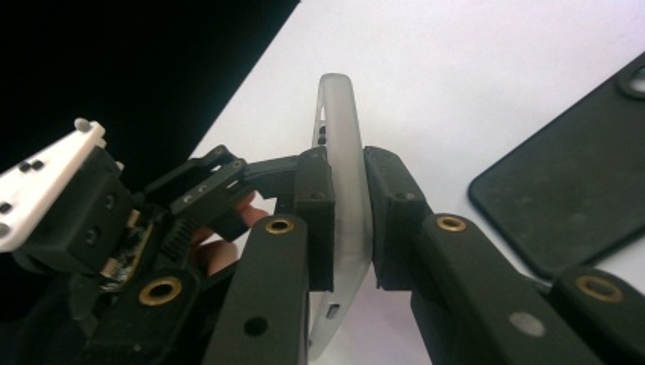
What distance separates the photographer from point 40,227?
133mm

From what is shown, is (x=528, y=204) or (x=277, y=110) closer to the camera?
(x=528, y=204)

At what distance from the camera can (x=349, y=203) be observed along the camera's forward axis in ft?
0.312

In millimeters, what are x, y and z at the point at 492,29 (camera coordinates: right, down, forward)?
(139, -125, 268)

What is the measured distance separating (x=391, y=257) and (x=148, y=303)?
56mm

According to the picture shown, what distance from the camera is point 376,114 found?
0.308m

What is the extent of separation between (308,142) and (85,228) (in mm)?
236

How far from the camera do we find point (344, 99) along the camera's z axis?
0.129 metres

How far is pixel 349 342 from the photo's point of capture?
235 millimetres

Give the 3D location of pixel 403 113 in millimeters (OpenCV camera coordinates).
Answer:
(72, -60, 289)

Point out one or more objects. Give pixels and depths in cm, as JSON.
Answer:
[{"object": "black phone", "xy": [578, 198], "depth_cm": 17.9}]

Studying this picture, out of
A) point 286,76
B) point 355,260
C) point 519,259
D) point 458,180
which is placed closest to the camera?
point 355,260

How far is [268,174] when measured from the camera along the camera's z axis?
0.576ft

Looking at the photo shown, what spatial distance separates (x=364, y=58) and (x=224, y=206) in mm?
242

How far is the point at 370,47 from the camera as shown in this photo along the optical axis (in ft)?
1.156

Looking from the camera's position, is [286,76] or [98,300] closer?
[98,300]

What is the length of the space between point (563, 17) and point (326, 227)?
0.873 ft

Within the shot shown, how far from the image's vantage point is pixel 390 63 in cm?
32.4
